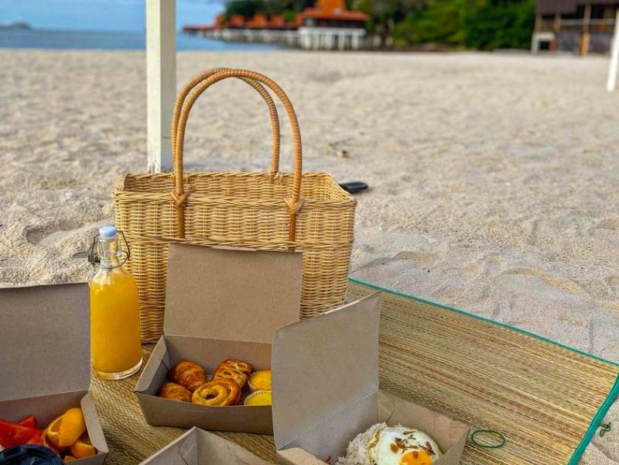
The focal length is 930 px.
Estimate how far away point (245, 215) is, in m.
1.443
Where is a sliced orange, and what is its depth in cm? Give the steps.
Position in the image: (71, 427)
Opposite edges: (63, 446), (78, 408)
Span in the image = √((78 - 63)² + (446 - 408)²) = 41 px
Actual span ≈ 5.3 cm
Distance = focal length × actual span / span in the image = 930 × 5.3 / 41 = 120.2 cm
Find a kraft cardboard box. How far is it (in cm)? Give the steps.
Position in the image: (220, 327)
Opposite edges: (176, 425), (254, 251)
Span in the image = √((254 - 176)² + (425 - 251)²) = 191 px
Actual span ≈ 28.1 cm
Distance = focal length × actual span / span in the image = 930 × 28.1 / 191 = 136.8 cm
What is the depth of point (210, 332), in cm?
139.2
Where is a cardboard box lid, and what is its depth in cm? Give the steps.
Position in the image: (326, 368)
Opposite edges: (275, 441), (378, 292)
Span in the image = √((378 - 275)² + (441 - 292)²) = 181 px
Actual span ≈ 23.1 cm
Distance = focal length × actual span / span in the image = 930 × 23.1 / 181 = 118.7 cm
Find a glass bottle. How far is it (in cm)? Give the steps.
Position in the image: (114, 311)
Opposite edges: (108, 226), (117, 378)
Span in the image = √((117 - 108)² + (378 - 226)²) = 152 px
Actual span ≈ 21.9 cm
Distance = focal length × actual span / span in the image = 930 × 21.9 / 152 = 134.0 cm
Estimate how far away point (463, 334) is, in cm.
160.2
